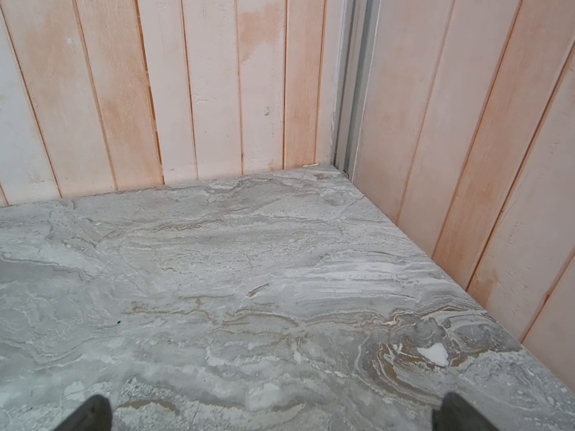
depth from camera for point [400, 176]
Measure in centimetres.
43.0 cm
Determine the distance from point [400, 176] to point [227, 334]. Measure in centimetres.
28.9 cm
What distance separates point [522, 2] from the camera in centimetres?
27.6 cm
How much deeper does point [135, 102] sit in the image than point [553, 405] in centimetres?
19.6 cm
